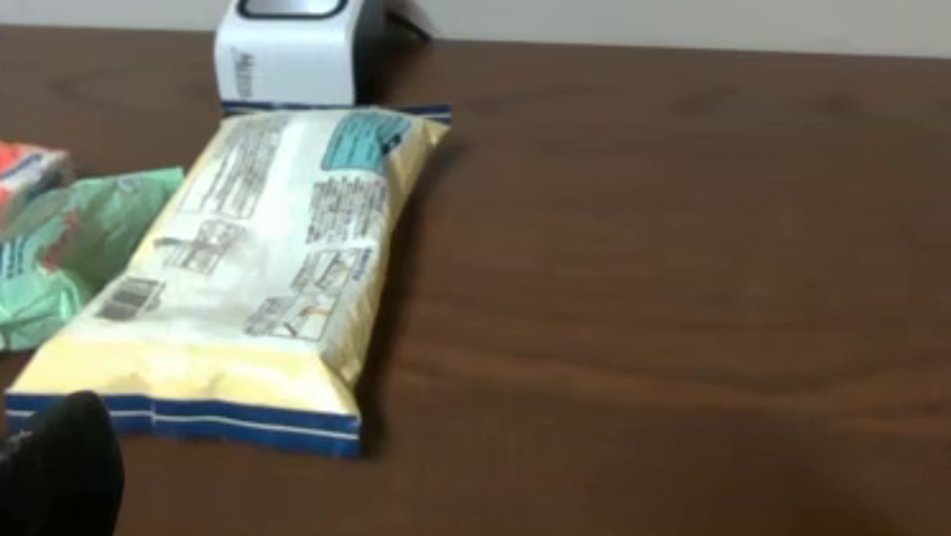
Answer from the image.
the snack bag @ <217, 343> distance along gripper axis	6.9 inches
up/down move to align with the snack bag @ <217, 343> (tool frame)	down 4.5 inches
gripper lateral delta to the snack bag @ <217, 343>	left 4.5 inches
